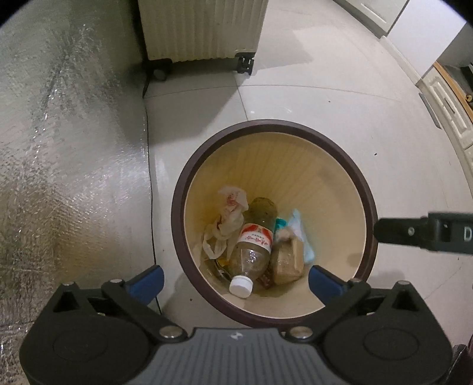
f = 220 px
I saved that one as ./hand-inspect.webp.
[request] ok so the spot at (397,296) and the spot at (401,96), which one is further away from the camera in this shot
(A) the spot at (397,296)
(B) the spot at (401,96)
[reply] B
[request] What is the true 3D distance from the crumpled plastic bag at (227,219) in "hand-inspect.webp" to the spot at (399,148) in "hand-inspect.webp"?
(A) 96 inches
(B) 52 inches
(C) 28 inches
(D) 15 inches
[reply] C
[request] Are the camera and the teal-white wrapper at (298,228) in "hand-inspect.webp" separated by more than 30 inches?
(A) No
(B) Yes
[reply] A
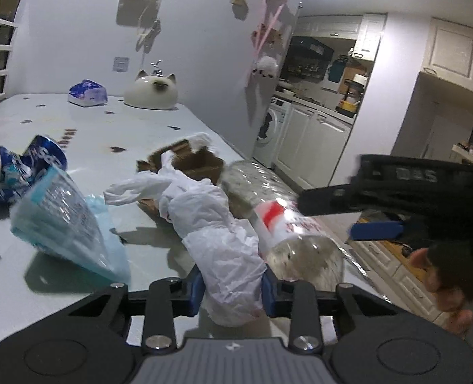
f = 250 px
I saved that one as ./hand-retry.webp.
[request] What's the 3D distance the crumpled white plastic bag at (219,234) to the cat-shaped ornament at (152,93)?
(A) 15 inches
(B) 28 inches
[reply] B
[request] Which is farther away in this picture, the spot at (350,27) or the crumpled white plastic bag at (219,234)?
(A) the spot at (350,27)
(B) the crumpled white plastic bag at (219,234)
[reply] A
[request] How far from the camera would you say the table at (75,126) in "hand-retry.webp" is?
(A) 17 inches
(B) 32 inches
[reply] A
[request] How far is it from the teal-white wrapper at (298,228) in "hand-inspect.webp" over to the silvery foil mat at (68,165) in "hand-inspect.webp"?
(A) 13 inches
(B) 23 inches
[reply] A
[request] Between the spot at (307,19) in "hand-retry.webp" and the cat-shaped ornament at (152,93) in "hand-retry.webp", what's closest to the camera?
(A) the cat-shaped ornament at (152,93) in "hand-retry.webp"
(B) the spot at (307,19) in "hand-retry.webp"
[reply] A
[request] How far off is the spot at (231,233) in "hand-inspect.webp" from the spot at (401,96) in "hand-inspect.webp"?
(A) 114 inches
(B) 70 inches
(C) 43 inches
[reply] C
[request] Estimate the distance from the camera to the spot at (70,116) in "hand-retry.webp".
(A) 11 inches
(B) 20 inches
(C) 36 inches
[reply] B
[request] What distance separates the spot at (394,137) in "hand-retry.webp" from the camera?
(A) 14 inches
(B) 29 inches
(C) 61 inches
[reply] C
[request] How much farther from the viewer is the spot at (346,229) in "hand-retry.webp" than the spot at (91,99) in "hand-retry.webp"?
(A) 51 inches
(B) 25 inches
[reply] A
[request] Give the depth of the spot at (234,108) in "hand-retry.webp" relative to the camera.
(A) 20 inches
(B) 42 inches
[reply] B
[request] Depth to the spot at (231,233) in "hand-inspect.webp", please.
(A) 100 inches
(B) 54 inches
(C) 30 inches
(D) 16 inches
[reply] D
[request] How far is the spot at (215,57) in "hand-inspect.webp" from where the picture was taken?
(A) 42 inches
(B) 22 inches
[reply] B
